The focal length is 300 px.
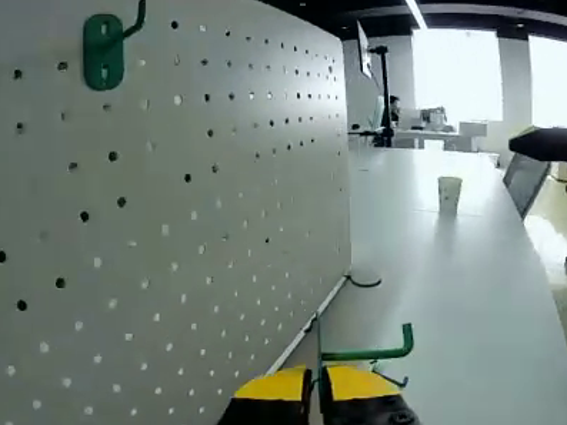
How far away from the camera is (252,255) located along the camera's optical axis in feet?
0.852

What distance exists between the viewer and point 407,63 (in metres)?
4.679

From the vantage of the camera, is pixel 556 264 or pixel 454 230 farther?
pixel 556 264

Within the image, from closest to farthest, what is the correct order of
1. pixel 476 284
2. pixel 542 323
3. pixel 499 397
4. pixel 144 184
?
pixel 144 184 < pixel 499 397 < pixel 542 323 < pixel 476 284

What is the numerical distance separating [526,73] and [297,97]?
592.5 cm

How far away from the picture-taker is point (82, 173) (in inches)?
5.05

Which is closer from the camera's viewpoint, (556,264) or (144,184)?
(144,184)

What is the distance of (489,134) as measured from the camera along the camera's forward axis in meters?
4.304

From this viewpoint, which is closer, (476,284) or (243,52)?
(243,52)

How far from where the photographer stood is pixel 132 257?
16.0cm

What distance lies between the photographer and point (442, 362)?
0.276 meters

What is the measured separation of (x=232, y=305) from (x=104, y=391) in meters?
0.129

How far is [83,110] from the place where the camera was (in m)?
0.123

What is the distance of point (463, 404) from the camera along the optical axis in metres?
0.215

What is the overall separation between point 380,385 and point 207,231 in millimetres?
162

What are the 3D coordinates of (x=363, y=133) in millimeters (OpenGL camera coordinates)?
(557, 565, -2035)

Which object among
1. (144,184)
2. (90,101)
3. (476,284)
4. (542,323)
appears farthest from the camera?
(476,284)

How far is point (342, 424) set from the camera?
0.061 m

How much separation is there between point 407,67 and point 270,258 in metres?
5.627

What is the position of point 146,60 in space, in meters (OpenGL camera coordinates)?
(-0.082, 0.089, -0.148)

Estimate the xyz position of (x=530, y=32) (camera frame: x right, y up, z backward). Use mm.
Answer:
(4308, 3379, -3298)

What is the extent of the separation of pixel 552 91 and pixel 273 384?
626.6cm

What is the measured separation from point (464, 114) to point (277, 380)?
5661 mm
